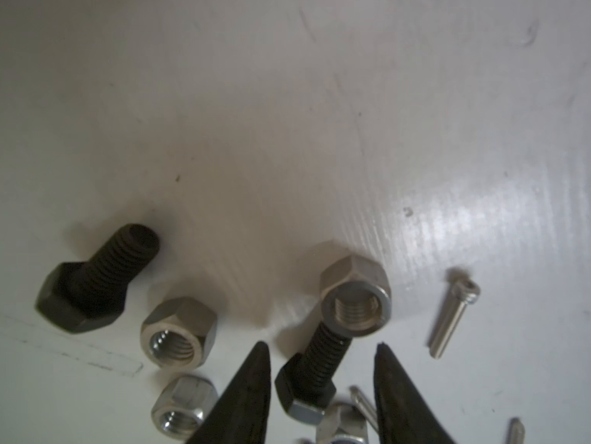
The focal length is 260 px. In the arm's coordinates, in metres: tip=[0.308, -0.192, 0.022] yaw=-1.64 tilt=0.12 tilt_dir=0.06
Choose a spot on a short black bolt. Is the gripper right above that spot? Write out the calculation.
Short black bolt: at (81, 298)
Going straight down, the gripper lands at: (321, 355)
Offset right in the picture ≈ -0.079 m
Offset up in the picture ≈ 0.027 m
Picture right, in the arm's axes = (cos(yaw), sin(yaw)) = (cos(-1.64), sin(-1.64)) = (-0.069, -0.998)
Picture up, in the arm's axes = (-sin(yaw), cos(yaw)) = (0.998, -0.069)
Move = offset right * picture right + offset up * picture up = -0.079 * (-0.069, -0.998) + 0.027 * (0.998, -0.069) = (0.032, 0.077) m
New position = tip + move = (0.308, -0.192) + (0.032, 0.077) = (0.340, -0.115) m
Distance to move = sqrt(0.032^2 + 0.077^2) = 0.083 m
Lined up (within 0.02 m)? 0.083 >= 0.02, so no
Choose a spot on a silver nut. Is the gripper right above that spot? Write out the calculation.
Silver nut: at (178, 329)
Going straight down, the gripper lands at: (321, 355)
Offset right in the picture ≈ -0.052 m
Offset up in the picture ≈ 0.011 m
Picture right, in the arm's axes = (cos(yaw), sin(yaw)) = (cos(-1.64), sin(-1.64)) = (-0.069, -0.998)
Picture up, in the arm's axes = (-sin(yaw), cos(yaw)) = (0.998, -0.069)
Move = offset right * picture right + offset up * picture up = -0.052 * (-0.069, -0.998) + 0.011 * (0.998, -0.069) = (0.015, 0.051) m
New position = tip + move = (0.308, -0.192) + (0.015, 0.051) = (0.323, -0.141) m
Distance to move = sqrt(0.015^2 + 0.051^2) = 0.053 m
Lined up (within 0.02 m)? 0.053 >= 0.02, so no
